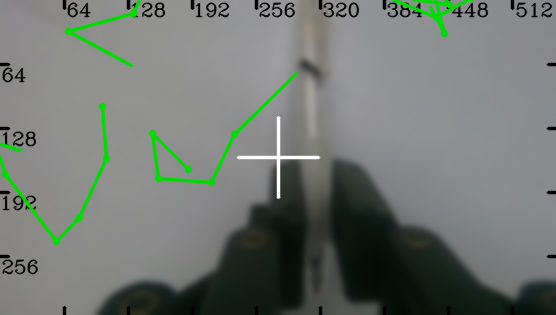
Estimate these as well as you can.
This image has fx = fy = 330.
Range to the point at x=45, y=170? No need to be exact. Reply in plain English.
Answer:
Roughly 13 cm from the viewpoint.
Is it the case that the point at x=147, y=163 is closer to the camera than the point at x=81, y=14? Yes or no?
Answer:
yes
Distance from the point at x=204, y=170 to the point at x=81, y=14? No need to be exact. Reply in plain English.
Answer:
11 cm
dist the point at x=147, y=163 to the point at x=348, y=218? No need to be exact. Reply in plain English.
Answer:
About 9 cm.
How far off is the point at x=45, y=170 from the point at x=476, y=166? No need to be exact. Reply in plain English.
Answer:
About 18 cm, straight-line.
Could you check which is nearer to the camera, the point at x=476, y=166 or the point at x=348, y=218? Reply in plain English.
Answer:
The point at x=348, y=218 sits closer.
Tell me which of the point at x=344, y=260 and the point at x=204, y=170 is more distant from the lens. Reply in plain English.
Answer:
The point at x=204, y=170 is farther.
